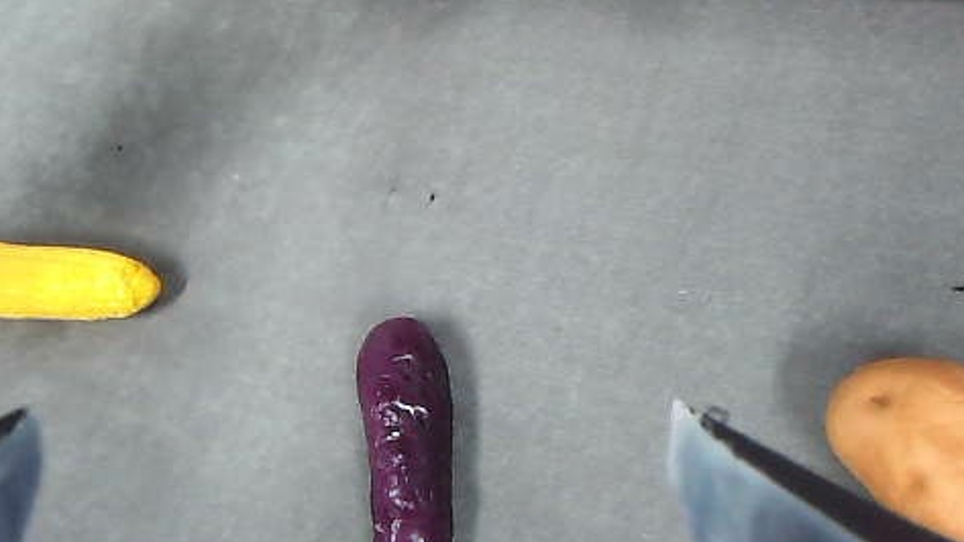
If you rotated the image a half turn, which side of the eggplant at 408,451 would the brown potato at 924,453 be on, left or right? left
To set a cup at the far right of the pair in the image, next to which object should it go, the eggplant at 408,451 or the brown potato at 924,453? the brown potato
